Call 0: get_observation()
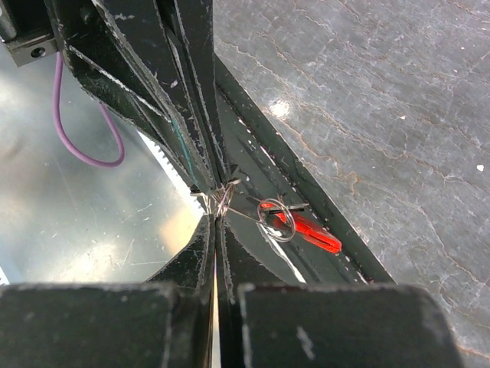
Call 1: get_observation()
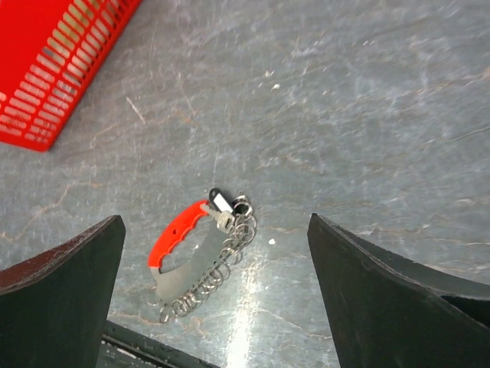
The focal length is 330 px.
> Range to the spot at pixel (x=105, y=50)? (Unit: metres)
0.561 metres
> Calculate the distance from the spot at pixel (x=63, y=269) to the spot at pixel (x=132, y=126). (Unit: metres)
0.456 metres
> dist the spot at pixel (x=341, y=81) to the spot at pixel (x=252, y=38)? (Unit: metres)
0.150 metres
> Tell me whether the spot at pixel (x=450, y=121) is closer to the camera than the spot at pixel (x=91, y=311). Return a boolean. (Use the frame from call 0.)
False
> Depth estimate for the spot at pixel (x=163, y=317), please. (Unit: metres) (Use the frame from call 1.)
0.407 metres
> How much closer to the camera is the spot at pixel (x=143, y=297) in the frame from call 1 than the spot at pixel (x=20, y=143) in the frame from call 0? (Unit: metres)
0.088 metres
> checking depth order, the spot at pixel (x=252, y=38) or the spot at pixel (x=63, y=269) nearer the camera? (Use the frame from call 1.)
The spot at pixel (x=63, y=269)
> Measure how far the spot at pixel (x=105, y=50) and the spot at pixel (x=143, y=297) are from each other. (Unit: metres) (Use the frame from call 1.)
0.423 metres
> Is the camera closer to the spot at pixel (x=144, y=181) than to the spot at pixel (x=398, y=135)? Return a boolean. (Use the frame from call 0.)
False
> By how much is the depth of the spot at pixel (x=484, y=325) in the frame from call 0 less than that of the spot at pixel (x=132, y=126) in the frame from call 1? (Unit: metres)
0.127 metres
